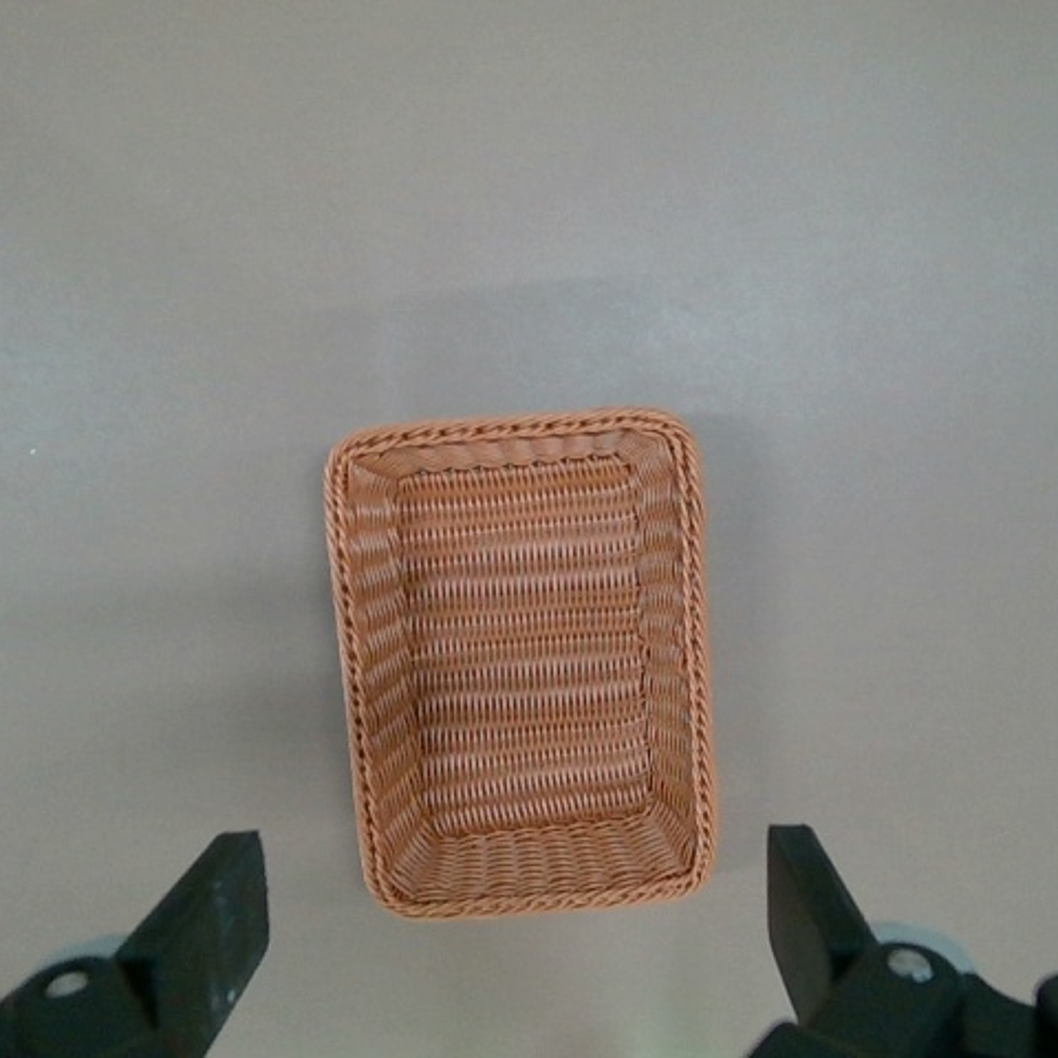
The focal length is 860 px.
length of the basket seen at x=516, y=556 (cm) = 34.0
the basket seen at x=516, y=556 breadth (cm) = 24.2
